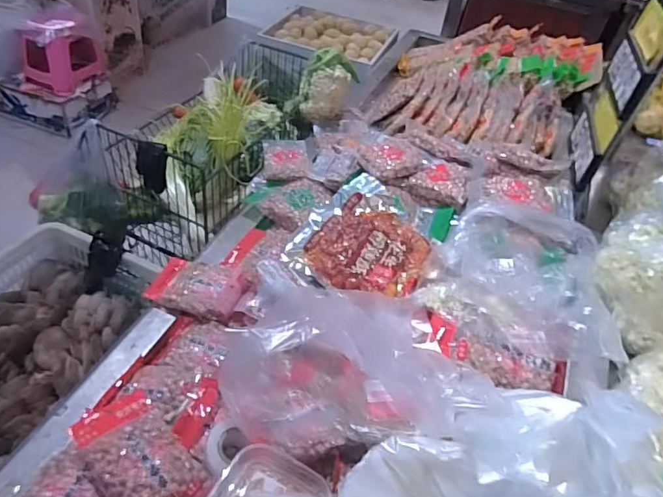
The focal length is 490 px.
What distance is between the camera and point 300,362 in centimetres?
69.2

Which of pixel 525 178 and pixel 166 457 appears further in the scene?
pixel 525 178

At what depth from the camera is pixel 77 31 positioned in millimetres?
2209

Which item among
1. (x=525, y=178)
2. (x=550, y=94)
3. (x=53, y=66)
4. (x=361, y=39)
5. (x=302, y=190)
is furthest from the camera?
(x=53, y=66)

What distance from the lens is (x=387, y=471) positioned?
0.54 meters

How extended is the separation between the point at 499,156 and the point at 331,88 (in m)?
0.45

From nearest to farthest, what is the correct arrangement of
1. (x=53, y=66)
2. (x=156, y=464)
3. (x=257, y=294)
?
(x=156, y=464) → (x=257, y=294) → (x=53, y=66)

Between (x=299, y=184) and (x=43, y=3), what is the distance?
2.15m

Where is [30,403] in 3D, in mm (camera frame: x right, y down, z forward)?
(-534, 275, 861)

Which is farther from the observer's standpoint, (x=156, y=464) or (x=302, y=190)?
(x=302, y=190)

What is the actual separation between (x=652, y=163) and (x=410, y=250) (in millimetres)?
421

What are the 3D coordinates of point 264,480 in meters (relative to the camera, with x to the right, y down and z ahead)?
(-0.068, 0.235, 0.511)

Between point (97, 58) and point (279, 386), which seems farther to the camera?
point (97, 58)

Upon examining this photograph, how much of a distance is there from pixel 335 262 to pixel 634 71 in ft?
1.71

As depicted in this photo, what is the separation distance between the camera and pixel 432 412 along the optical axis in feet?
1.52

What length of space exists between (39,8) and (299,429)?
2.58m

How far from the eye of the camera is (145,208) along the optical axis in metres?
1.11

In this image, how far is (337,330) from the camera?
0.61 metres

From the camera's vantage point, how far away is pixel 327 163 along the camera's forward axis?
1.00 m

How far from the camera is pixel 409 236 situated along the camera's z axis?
79.1 centimetres

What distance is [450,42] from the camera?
5.595 ft

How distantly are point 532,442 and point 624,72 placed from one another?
0.60 metres

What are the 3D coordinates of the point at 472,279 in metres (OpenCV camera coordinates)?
(0.191, 0.042, 0.692)
